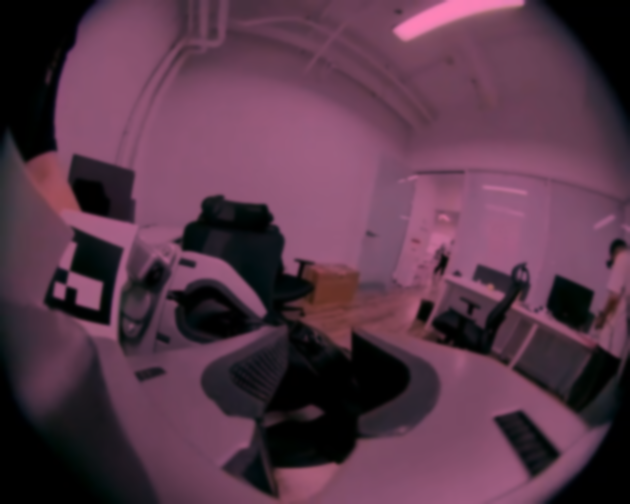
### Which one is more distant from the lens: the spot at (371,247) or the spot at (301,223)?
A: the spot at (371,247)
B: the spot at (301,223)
A: the spot at (371,247)

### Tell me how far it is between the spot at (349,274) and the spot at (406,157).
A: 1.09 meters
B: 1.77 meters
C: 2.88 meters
C: 2.88 meters

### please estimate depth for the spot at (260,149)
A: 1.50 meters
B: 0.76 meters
A: 1.50 meters

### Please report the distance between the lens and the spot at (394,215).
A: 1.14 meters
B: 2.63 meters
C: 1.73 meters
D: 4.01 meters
B: 2.63 meters

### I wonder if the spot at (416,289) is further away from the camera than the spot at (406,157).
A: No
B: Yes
B: Yes

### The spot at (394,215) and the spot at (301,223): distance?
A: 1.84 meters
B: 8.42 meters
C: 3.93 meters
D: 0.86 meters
A: 1.84 meters

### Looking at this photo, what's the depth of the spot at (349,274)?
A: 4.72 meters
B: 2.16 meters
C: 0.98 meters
B: 2.16 meters

